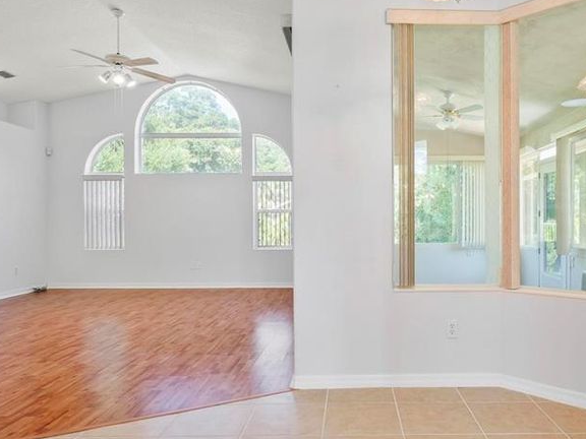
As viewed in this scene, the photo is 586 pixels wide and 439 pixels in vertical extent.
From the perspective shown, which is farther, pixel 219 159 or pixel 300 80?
pixel 219 159

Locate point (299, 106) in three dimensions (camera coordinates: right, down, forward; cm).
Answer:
(7, -78, 316)

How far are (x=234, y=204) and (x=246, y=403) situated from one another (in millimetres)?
6071

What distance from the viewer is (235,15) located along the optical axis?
224 inches

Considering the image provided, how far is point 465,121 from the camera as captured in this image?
315 cm

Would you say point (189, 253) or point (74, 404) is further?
point (189, 253)

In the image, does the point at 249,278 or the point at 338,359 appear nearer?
the point at 338,359

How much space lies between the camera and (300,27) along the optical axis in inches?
125

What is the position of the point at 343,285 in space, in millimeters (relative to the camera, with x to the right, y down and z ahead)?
(370, 462, 3101)

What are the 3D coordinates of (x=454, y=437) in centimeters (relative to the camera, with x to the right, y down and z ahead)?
(87, 118, 226)

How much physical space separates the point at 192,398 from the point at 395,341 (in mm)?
1430

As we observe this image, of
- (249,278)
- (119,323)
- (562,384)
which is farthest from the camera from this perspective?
(249,278)

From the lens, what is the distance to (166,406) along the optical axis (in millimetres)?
3015

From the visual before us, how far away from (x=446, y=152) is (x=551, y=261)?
106 centimetres

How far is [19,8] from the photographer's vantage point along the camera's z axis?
6.00 m

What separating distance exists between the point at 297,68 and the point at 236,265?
602cm

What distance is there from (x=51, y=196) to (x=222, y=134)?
3467 mm

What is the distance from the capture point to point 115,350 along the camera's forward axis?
4.61m

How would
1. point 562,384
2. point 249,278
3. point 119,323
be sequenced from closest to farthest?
point 562,384 → point 119,323 → point 249,278

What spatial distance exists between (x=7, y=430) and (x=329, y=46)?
307 centimetres

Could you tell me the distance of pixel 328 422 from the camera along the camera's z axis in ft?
8.44

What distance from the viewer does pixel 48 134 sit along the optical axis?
372 inches

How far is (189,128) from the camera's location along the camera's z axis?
29.8 feet
